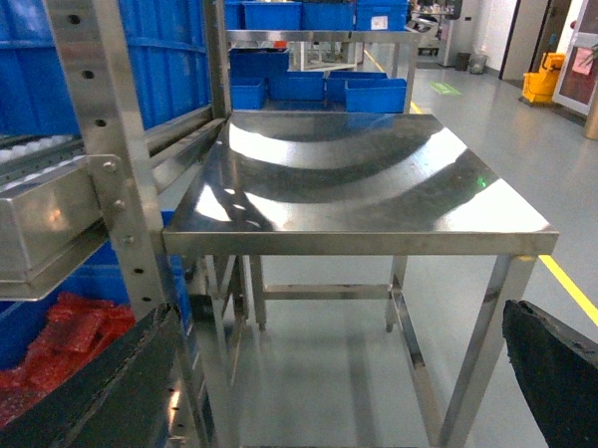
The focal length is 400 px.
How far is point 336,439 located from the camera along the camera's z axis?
3.592ft

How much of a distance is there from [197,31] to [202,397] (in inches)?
33.78

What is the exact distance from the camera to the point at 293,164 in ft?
2.507

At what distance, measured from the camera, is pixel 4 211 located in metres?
0.329

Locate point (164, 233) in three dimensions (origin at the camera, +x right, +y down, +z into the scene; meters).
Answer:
(-0.178, 0.013, 0.533)

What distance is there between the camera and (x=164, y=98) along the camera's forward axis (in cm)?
83.9

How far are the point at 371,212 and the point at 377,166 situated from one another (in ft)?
0.624

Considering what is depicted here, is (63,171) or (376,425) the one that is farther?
(376,425)

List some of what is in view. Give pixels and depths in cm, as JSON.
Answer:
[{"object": "steel table", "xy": [375, 180], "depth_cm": 70.0}]

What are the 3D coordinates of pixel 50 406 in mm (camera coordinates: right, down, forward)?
(-41, 30, 66)

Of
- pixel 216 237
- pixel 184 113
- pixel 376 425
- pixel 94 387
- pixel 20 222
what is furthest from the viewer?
pixel 376 425

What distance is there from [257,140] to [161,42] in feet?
0.884

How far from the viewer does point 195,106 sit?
105.1 centimetres

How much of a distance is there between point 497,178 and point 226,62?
70.2 centimetres

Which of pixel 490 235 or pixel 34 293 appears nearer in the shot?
pixel 34 293

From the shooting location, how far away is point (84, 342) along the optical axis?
2.825ft

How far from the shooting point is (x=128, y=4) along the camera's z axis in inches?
27.36

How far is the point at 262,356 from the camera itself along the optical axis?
135.3 centimetres
